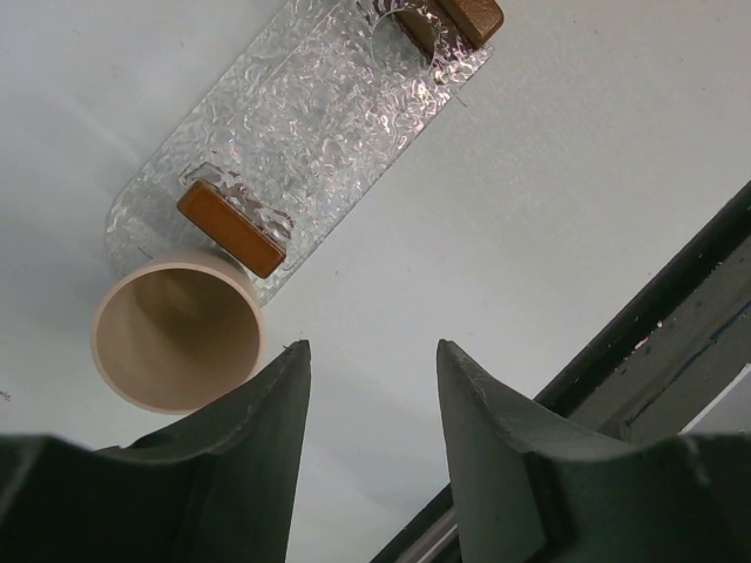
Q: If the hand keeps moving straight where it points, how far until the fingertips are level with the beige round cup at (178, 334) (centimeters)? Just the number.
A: 7.6
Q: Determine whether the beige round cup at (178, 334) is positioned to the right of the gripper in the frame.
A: No
